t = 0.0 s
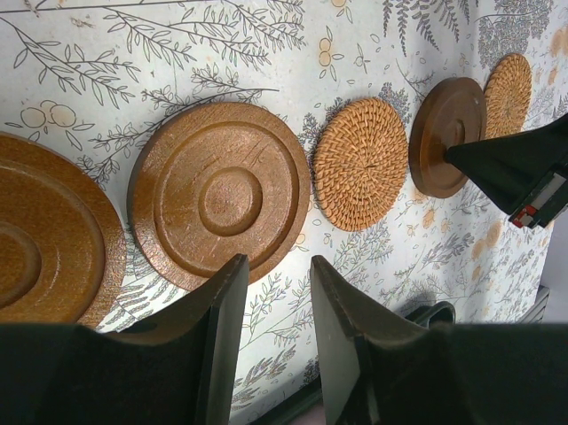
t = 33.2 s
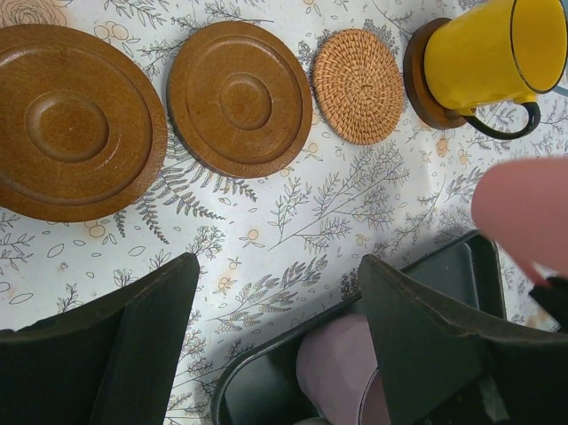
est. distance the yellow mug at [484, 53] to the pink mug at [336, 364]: 270mm.
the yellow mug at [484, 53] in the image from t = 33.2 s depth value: 275mm.
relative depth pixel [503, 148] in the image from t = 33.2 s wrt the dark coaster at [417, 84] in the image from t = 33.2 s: 92mm.
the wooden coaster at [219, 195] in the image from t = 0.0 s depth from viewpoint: 192mm.
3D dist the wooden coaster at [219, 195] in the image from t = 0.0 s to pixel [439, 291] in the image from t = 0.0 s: 320mm.
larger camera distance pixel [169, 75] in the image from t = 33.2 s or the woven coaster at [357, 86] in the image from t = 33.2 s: The woven coaster at [357, 86] in the image from t = 33.2 s.
